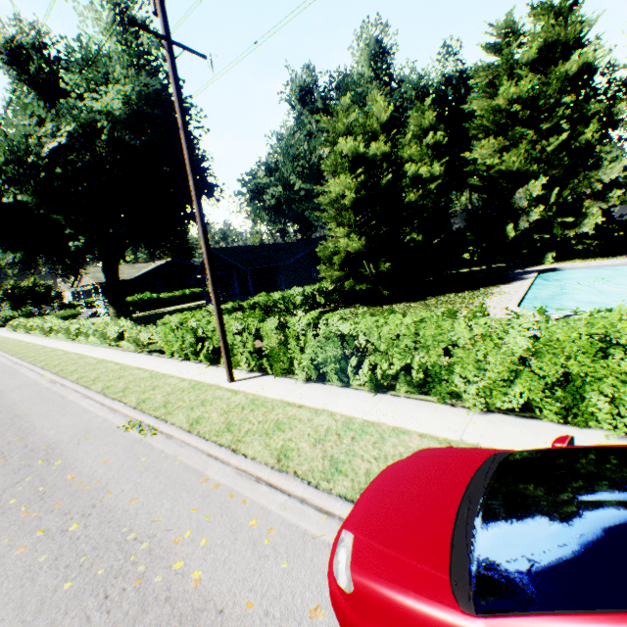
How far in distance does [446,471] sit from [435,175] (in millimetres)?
31421

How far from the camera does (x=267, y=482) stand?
4.79 meters

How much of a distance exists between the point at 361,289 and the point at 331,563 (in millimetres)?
18659

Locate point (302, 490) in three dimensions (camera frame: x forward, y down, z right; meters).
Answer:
(4.36, 2.46, -0.16)

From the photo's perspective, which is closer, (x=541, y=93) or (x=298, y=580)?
(x=298, y=580)

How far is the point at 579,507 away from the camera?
1.97m

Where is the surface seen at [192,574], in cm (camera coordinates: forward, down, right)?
(344, 287, -133)

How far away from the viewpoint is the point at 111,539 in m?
4.10

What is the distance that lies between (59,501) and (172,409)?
2.89m

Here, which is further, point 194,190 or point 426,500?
point 194,190

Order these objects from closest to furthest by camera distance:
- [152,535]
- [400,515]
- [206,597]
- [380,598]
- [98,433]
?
[380,598] < [400,515] < [206,597] < [152,535] < [98,433]

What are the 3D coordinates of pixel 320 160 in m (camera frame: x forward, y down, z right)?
(33.16, -16.22, 0.78)

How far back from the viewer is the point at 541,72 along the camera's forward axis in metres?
29.7

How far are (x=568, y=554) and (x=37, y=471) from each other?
8070 millimetres

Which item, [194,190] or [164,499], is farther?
[194,190]

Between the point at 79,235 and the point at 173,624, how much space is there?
27.4 meters

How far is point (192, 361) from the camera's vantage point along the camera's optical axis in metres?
12.1

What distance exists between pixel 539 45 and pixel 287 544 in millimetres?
43224

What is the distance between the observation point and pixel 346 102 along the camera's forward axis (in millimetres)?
18641

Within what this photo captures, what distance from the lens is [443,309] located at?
6.84m

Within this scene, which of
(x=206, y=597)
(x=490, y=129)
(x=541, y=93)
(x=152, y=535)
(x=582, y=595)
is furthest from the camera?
(x=490, y=129)

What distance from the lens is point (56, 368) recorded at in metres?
14.1

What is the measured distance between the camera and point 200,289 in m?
46.2
